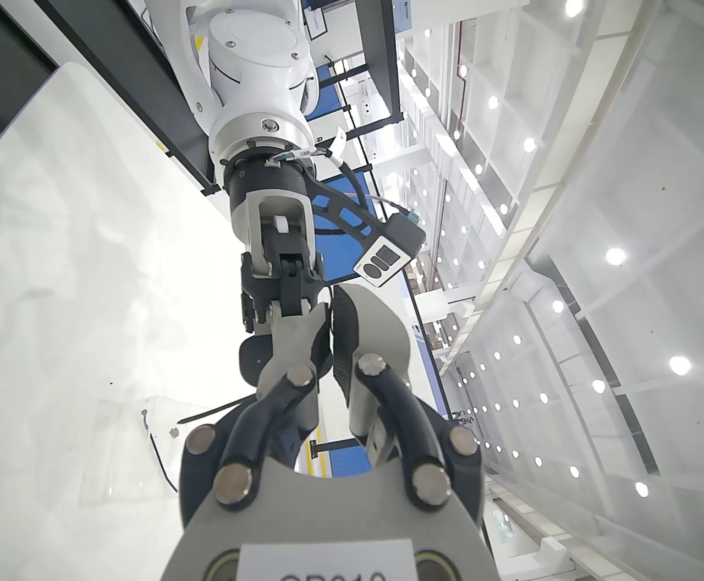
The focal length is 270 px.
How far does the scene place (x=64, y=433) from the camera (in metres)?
0.20

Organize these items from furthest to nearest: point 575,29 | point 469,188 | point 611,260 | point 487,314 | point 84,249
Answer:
1. point 487,314
2. point 469,188
3. point 611,260
4. point 575,29
5. point 84,249

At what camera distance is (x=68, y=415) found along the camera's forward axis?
0.21 m

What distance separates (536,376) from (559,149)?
3010 mm

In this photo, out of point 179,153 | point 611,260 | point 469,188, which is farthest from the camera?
point 469,188

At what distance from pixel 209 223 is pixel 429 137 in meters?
4.11

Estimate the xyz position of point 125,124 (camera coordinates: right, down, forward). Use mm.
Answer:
(-286, -195, 332)

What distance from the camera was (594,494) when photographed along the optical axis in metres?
3.03

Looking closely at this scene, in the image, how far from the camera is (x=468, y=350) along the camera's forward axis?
5.14 m

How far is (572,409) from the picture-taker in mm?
3191

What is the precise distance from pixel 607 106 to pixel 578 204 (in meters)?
0.90

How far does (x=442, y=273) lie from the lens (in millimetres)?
4833

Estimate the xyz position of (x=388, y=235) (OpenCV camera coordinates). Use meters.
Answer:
(0.030, -0.031, 0.206)

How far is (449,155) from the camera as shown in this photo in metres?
3.67

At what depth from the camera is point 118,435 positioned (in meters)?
0.25

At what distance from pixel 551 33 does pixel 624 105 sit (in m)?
0.91

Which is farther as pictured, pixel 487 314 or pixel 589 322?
pixel 487 314

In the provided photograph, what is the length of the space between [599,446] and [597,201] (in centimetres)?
278.5

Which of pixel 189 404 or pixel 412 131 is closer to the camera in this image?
pixel 189 404

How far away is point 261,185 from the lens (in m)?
0.17

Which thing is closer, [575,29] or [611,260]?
[575,29]

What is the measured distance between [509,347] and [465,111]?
3583 millimetres

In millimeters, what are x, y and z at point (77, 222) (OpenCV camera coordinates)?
(-267, -53, 254)
